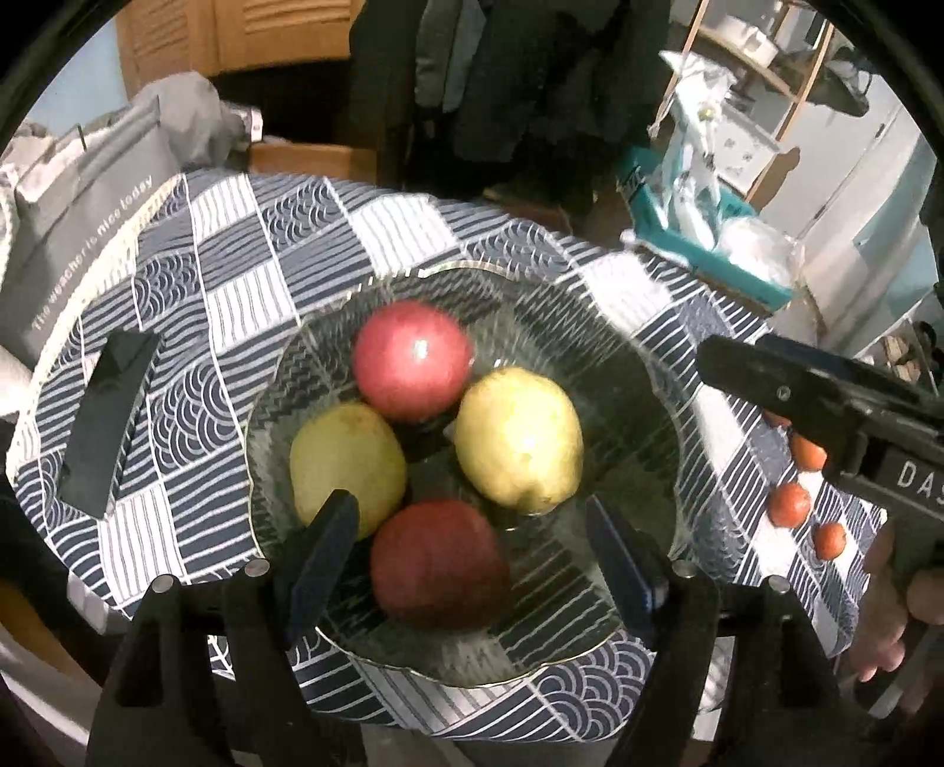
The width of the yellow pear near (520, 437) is 0.07 m.
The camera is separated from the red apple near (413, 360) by 0.18 m.
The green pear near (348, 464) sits 0.16 m from the camera.
